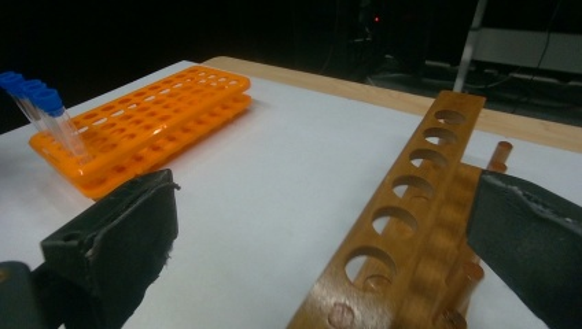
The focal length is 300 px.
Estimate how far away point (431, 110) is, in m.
0.234
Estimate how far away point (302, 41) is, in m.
1.544
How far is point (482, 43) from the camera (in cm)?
141.9
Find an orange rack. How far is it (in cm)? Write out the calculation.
Location: (133, 132)
Endpoints: (57, 171), (249, 84)
Size in pixels = sqrt((249 - 57)^2 + (171 - 84)^2) = 211 px
Actual size ≈ 23.7 cm
Depth = focal length * actual size / size in pixels = 300 * 23.7 / 211 = 33.7 cm
